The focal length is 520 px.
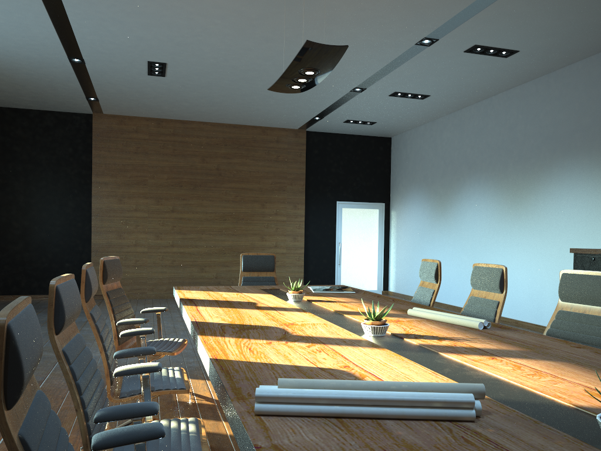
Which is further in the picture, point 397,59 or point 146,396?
point 397,59

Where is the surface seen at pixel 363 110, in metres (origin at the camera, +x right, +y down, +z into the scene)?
(1.18, -2.60, 9.71)

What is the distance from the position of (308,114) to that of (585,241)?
18.1 ft

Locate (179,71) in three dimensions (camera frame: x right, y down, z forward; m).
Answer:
(-1.78, -2.61, 7.63)

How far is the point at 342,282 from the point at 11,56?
7.73 meters

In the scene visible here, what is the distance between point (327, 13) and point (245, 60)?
1.83 meters

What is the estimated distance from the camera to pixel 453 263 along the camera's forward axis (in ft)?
31.8

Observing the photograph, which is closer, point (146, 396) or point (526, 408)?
point (526, 408)

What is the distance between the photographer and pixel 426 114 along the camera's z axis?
32.6 feet

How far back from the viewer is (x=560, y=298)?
10.9 feet

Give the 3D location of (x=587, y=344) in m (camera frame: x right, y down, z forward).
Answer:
(1.69, 0.56, 3.06)

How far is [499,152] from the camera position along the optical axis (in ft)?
27.8

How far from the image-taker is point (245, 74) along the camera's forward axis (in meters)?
7.71

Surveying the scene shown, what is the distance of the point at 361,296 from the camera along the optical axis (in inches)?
176

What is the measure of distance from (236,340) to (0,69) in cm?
731

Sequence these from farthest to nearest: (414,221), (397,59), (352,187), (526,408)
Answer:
(352,187), (414,221), (397,59), (526,408)

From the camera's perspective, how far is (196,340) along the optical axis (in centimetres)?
264

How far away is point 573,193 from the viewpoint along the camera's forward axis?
6988mm

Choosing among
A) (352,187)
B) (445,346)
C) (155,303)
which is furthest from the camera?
(352,187)

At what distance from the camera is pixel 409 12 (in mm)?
5521

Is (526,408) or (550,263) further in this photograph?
(550,263)

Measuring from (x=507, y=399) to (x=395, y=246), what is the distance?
34.4 feet

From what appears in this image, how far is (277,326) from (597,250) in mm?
4391
